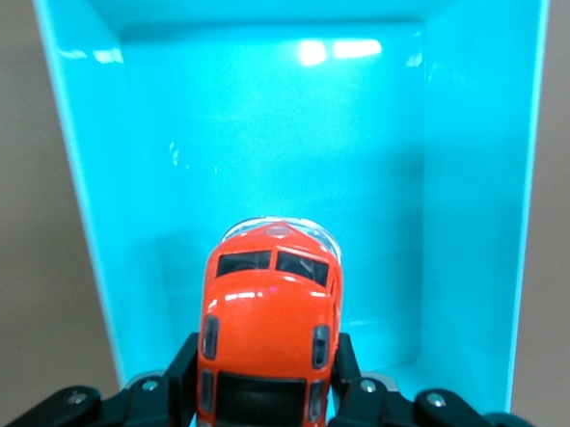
Q: camera to pixel (448, 66) distance pls
No need to be exact. Reply in plain English.
A: Depth: 26 centimeters.
Q: camera to pixel (71, 272) distance pls
No need to be exact. Reply in plain English.
A: Depth: 28 centimeters.
Q: camera to pixel (306, 413) distance pls
No need to be exact. Reply in plain English.
A: Depth: 11 centimeters.
